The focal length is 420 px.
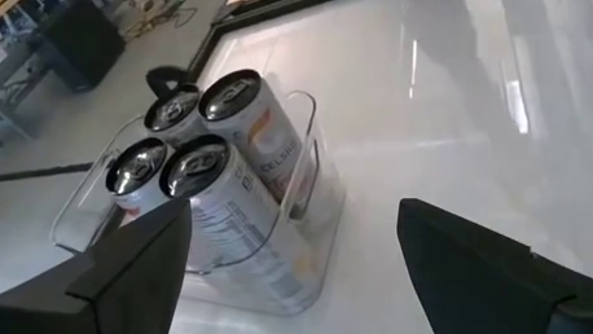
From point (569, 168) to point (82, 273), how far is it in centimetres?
36.6

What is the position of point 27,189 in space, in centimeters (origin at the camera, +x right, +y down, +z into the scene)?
(-191.2, 16.4, 283.5)

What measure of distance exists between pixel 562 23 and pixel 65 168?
118.05 inches

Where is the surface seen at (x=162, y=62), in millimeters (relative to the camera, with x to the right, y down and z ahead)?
(-1072, -833, 3236)

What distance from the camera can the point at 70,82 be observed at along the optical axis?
3.485 m

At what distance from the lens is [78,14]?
3361 mm

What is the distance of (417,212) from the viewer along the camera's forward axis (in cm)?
10.0

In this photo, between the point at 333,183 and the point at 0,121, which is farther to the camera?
the point at 0,121

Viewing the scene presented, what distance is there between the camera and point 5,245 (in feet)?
8.125

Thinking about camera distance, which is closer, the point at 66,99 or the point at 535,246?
the point at 535,246

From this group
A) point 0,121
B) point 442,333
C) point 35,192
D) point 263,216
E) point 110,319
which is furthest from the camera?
point 0,121

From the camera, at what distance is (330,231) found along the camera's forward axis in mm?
380

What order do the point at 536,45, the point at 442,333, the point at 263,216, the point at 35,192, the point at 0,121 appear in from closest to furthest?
the point at 442,333 < the point at 263,216 < the point at 536,45 < the point at 35,192 < the point at 0,121

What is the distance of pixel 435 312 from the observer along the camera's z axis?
0.307 ft

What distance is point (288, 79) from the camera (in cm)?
58.4

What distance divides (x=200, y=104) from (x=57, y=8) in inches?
152.90

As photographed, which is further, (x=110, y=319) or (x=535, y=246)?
(x=535, y=246)

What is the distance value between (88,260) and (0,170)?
4.000m

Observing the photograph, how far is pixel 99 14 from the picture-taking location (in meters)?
3.545

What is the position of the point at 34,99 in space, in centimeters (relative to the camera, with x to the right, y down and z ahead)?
(-263.0, -67.9, 395.9)

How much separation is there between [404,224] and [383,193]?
0.960 ft

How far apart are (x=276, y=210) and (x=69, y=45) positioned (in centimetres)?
366.5

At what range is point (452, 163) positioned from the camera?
385mm
